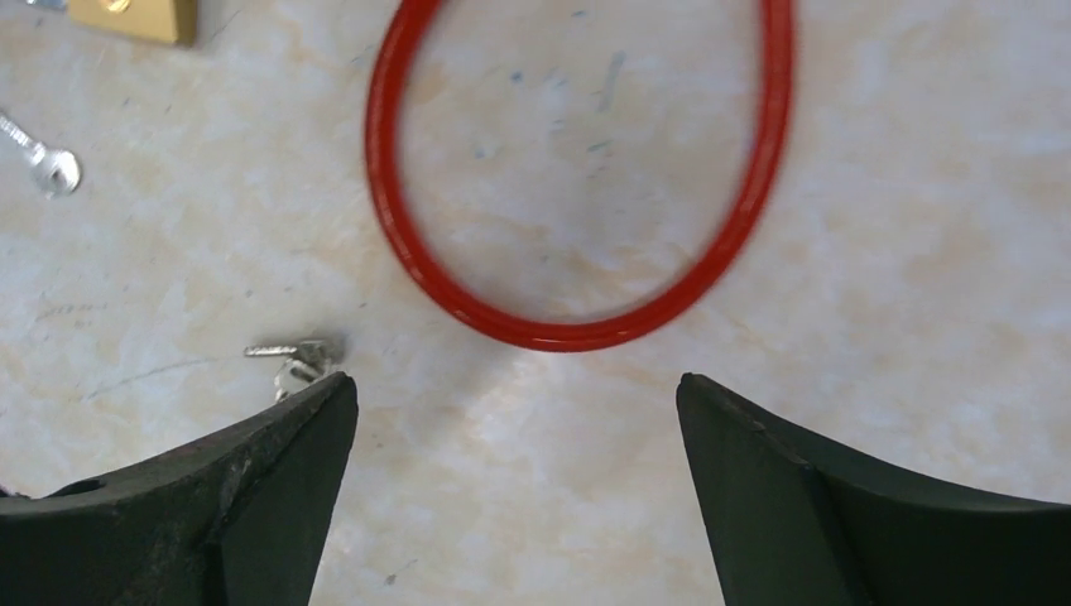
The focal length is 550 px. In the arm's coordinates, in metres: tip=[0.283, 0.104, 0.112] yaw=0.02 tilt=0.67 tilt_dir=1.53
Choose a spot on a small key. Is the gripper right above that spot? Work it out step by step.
Small key: pixel (53, 163)
Where the gripper would land: (515, 308)
Error right in the picture ≈ -0.194 m
Error up in the picture ≈ 0.063 m
Picture right, in the arm's axes = (cos(yaw), sin(yaw)) = (cos(0.02), sin(0.02)) = (1.000, 0.020)
Picture up, in the arm's axes = (-sin(yaw), cos(yaw)) = (-0.020, 1.000)
Move = error right × picture right + error up × picture up = -0.194 × (1.000, 0.020) + 0.063 × (-0.020, 1.000) = (-0.195, 0.059) m
New position = tip + move = (0.283, 0.104) + (-0.195, 0.059) = (0.088, 0.163) m
Distance to move = √((-0.195)² + 0.059²) = 0.204 m
Lined up (within 0.02 m)? 0.204 ≥ 0.02, so no
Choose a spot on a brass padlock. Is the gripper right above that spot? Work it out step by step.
Brass padlock: pixel (172, 30)
Where the gripper would land: (515, 308)
Error right in the picture ≈ -0.130 m
Error up in the picture ≈ 0.111 m
Picture right, in the arm's axes = (cos(yaw), sin(yaw)) = (cos(0.02), sin(0.02)) = (1.000, 0.020)
Picture up, in the arm's axes = (-sin(yaw), cos(yaw)) = (-0.020, 1.000)
Move = error right × picture right + error up × picture up = -0.130 × (1.000, 0.020) + 0.111 × (-0.020, 1.000) = (-0.132, 0.108) m
New position = tip + move = (0.283, 0.104) + (-0.132, 0.108) = (0.151, 0.212) m
Distance to move = √((-0.132)² + 0.108²) = 0.171 m
Lined up (within 0.02 m)? 0.171 ≥ 0.02, so no
